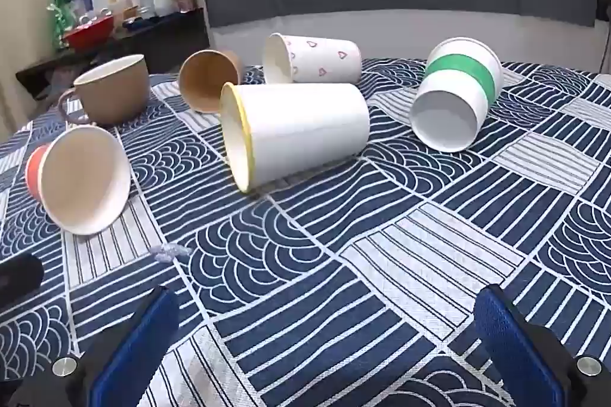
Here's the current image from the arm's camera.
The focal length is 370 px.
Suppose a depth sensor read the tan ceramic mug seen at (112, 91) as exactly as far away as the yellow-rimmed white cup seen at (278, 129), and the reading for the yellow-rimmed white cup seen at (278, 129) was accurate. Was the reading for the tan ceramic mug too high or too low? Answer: too low
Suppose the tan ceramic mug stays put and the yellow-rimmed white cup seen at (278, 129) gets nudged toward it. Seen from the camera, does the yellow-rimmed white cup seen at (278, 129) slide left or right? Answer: left
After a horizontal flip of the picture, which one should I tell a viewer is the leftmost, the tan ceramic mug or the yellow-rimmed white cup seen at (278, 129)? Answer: the yellow-rimmed white cup
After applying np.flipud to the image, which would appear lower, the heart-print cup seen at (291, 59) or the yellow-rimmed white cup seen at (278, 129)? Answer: the heart-print cup
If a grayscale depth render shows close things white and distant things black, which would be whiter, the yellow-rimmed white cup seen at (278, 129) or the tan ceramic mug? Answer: the yellow-rimmed white cup
